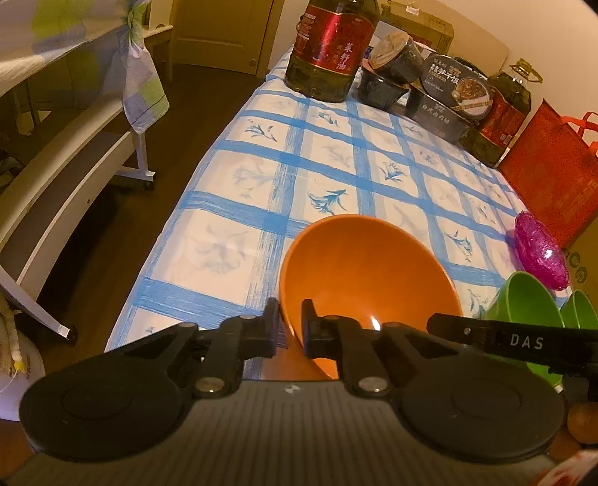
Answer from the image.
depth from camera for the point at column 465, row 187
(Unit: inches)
~19.4in

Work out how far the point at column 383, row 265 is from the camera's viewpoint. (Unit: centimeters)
~22.7cm

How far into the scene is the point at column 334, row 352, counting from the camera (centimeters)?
~9.6cm

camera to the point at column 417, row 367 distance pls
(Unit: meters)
~0.063m

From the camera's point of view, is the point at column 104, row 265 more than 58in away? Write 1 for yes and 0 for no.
0

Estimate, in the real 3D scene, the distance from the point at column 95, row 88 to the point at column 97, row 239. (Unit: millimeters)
~482mm

